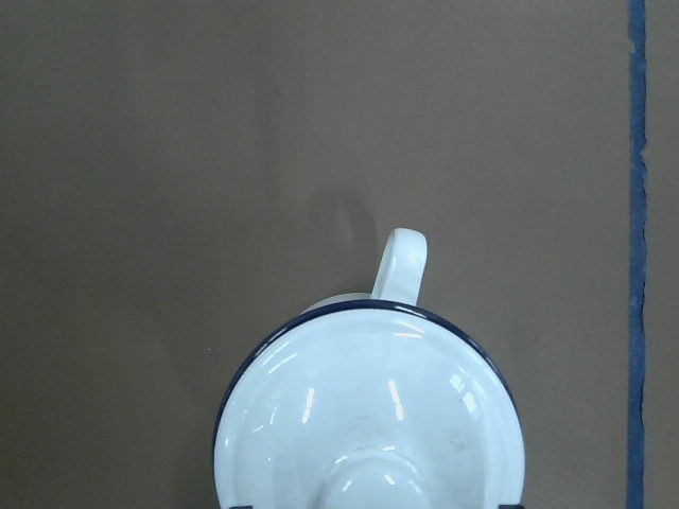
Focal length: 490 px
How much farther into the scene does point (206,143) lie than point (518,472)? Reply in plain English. It's 0.106 meters farther away.
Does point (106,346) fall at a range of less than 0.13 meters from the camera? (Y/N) N
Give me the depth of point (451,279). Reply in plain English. Maybe 0.272 meters.
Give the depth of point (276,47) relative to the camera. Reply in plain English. I'd estimate 0.269 meters.
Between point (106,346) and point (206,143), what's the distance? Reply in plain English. Best guess: 0.125 meters.
